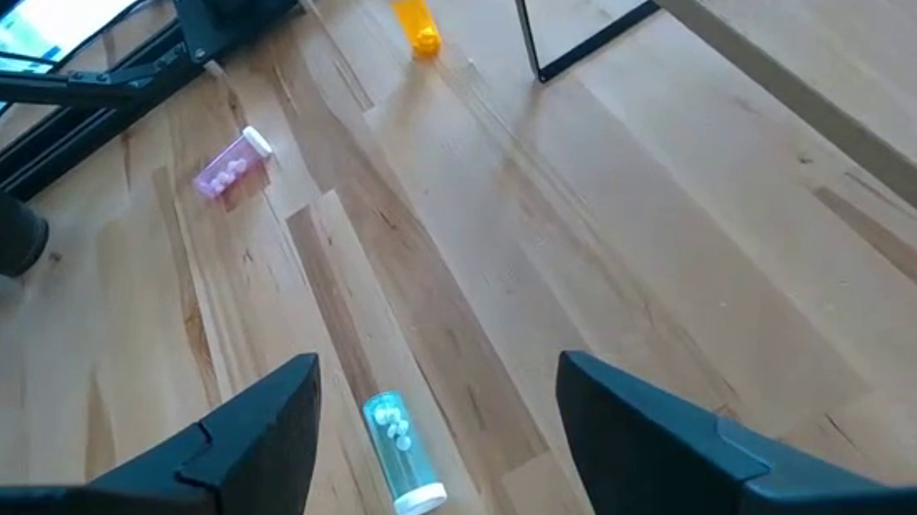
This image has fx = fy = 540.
Operator: In this picture, the pink bottle is left of the gripper or right? Tell me briefly.
Robot: Left, as far as I can tell.
Operator: What's the move from fingertips to the white cap at 416,502, per gripper axis? (in inches) Reply in plain English.
Robot: 0.0 inches to the left, 5.4 inches down and 4.4 inches forward in the gripper frame.
Operator: how far is the pink bottle in front of gripper along the direction its pointing
(in inches) Tell me briefly.
Robot: Roughly 13.5 inches ahead of the tips.
